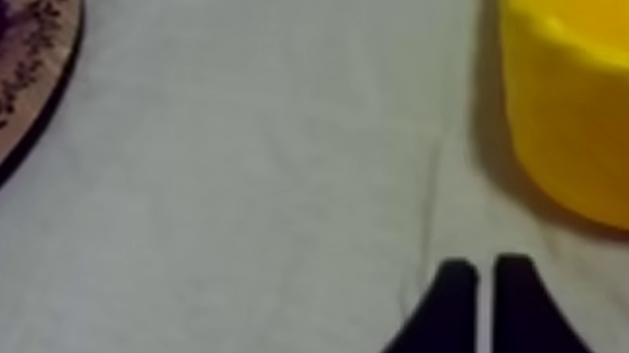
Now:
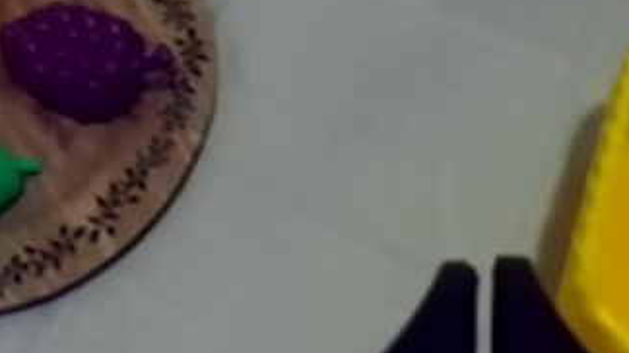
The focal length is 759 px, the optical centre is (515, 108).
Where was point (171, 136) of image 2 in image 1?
[38, 57]
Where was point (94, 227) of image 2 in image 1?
out of view
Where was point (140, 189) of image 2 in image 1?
[8, 112]
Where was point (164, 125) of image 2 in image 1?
[29, 50]
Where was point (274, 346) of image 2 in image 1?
[183, 243]
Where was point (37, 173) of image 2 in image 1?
out of view
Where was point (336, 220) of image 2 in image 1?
[234, 99]
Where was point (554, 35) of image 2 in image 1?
out of view
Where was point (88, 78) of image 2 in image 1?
out of view
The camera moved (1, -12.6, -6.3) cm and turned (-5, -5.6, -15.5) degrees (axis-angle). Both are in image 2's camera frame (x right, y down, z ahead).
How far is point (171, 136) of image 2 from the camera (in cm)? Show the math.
Same point in image 1: (38, 57)
Lens distortion: too large to triangulate
Estimated depth ≈ 39.5 cm
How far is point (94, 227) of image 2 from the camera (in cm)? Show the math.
Same point in image 1: out of view, so can't triangulate
Estimated depth ≈ 35.2 cm
